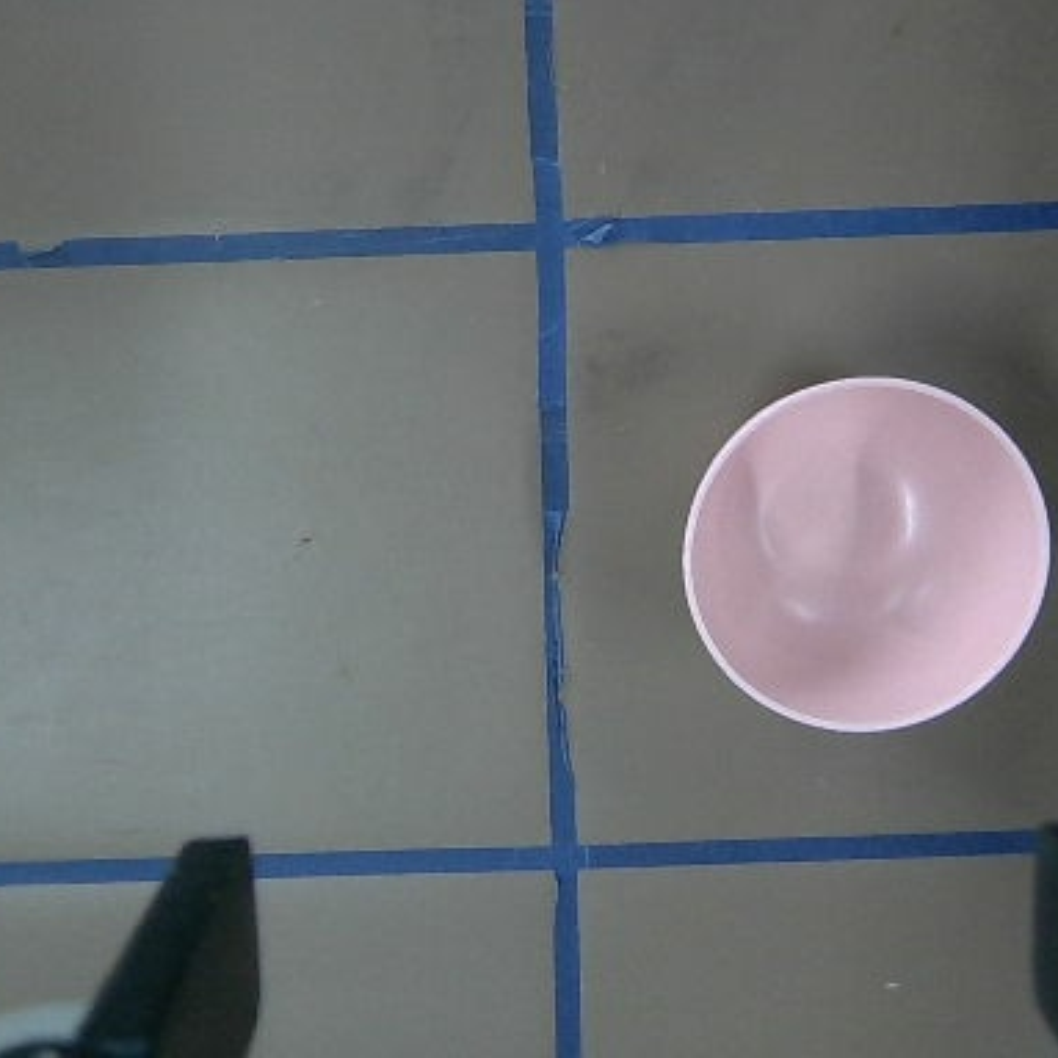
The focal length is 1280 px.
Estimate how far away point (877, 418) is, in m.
0.450
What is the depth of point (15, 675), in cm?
48.1
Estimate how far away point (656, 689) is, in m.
0.483
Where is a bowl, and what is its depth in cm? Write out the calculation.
Pixel: (871, 531)
Opposite edges: (866, 377), (866, 730)
Size in the image = 730 - 377 = 353 px
Actual size ≈ 11.8 cm
Depth = focal length × actual size / size in the image = 1280 × 11.8 / 353 = 42.8 cm
